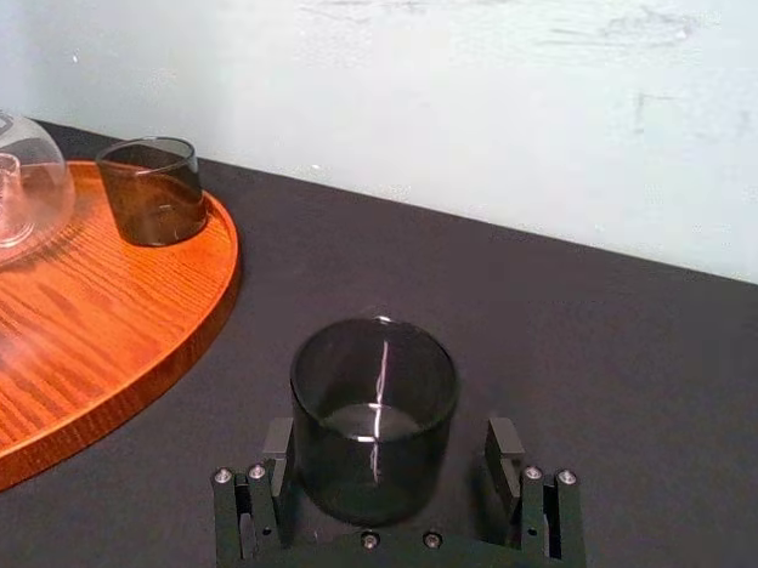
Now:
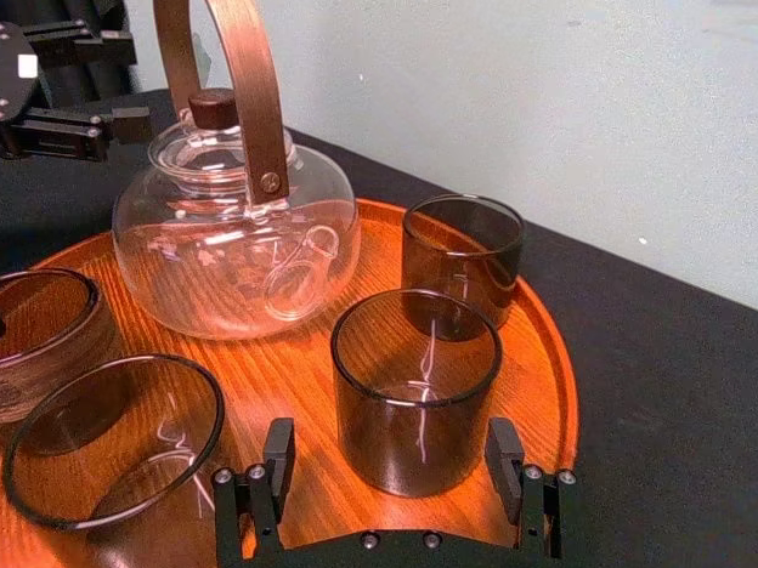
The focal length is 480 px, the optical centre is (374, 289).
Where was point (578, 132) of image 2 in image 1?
[252, 89]
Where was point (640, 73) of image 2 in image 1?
[276, 40]
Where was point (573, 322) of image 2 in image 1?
[258, 223]
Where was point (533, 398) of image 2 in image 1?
[216, 268]
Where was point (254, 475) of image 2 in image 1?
on the gripper
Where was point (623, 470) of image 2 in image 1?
[273, 295]
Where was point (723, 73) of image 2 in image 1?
[321, 37]
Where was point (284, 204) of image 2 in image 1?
out of view
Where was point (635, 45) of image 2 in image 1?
[267, 20]
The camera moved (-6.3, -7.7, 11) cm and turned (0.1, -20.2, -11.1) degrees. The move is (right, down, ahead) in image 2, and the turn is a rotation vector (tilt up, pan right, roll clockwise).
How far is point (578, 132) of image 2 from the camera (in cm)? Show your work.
Match in image 1: (252, 89)
Lens distortion: small
Without the rotation = (252, 89) rotated by (-0.1, 20.2, 11.1) degrees = (463, 89)
Parallax in x = 463 - 578 = -115 px
Pixels from centre = 463 - 374 = 89 px
Depth = (focal length * move right - pixels from centre * move ahead) / parallax = (480 * (-6.3) - 89 * 11) / (-115) = (-3024 - 979) / (-115) = -4003 / (-115) = 34.8 cm
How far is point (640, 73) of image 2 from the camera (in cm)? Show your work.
Match in image 1: (276, 40)
Lens distortion: small
Without the rotation = (276, 40) rotated by (-0.1, 20.2, 11.1) degrees = (496, 41)
Parallax in x = 496 - 640 = -144 px
Pixels from centre = 496 - 374 = 122 px
Depth = (focal length * move right - pixels from centre * move ahead) / parallax = (480 * (-6.3) - 122 * 11) / (-144) = (-3024 - 1342) / (-144) = -4366 / (-144) = 30.3 cm
